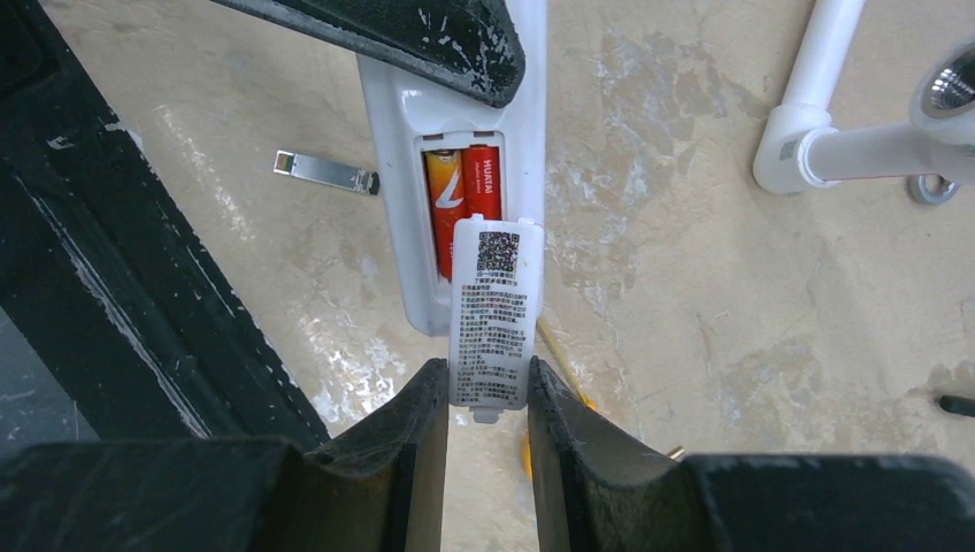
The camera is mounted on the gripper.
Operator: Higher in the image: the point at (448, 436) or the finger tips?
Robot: the finger tips
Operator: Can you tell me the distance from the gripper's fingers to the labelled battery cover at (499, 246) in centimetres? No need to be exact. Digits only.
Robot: 4
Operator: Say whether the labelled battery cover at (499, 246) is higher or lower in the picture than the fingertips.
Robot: higher
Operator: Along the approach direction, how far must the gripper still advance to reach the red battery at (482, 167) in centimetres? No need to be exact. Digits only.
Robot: 3
